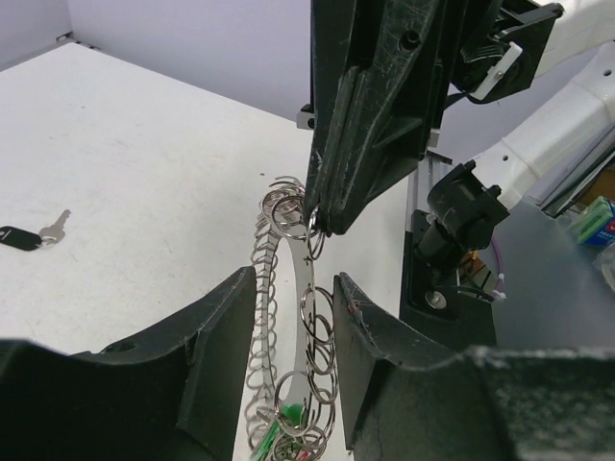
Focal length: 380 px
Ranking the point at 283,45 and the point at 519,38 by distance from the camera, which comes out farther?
point at 283,45
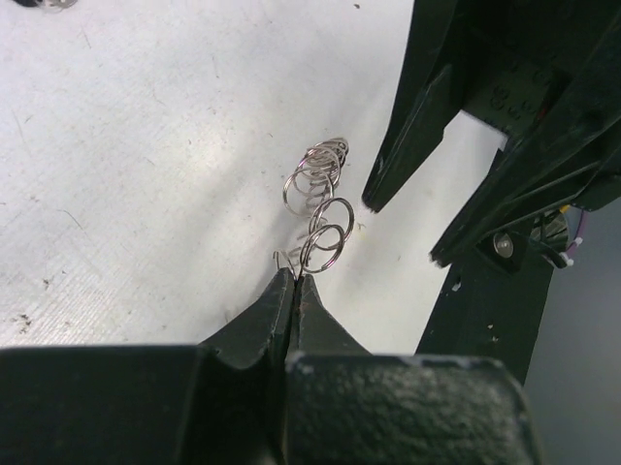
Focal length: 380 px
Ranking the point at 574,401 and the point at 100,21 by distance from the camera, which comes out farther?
point at 574,401
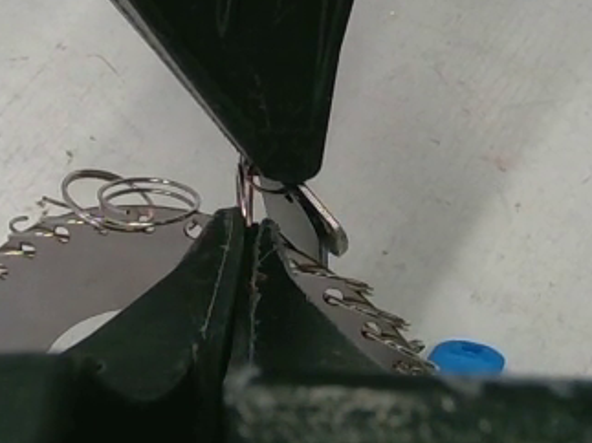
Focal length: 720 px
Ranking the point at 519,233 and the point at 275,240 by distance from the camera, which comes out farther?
point at 519,233
